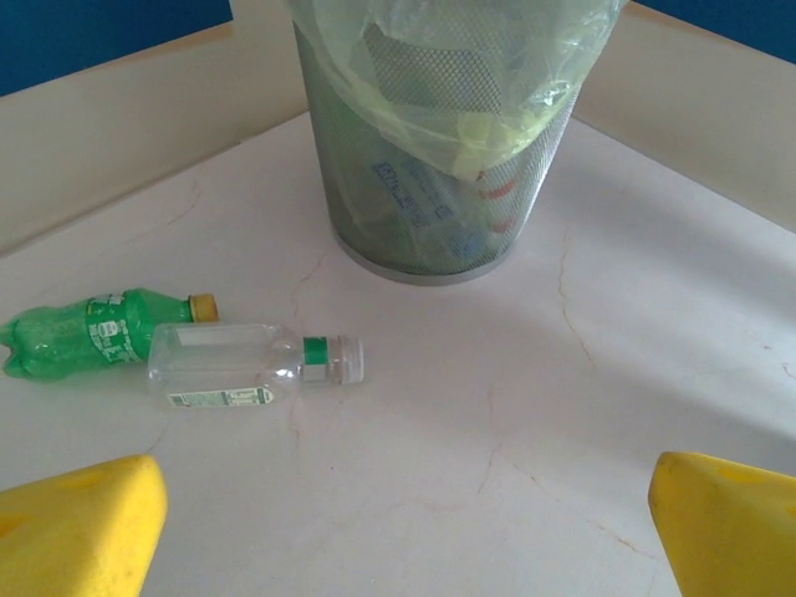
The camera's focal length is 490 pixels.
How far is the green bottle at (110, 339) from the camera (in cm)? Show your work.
Physical span ~ 5.8 cm
Endpoints: (101, 295), (115, 364)
Apparent span = sqrt((115 - 101)**2 + (364 - 295)**2) = 70 px
Depth = focal length * physical span / apparent span = 490 * 5.8 / 70 = 40.6 cm
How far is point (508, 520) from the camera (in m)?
0.359
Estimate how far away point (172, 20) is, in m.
0.503
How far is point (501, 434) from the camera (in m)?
0.399
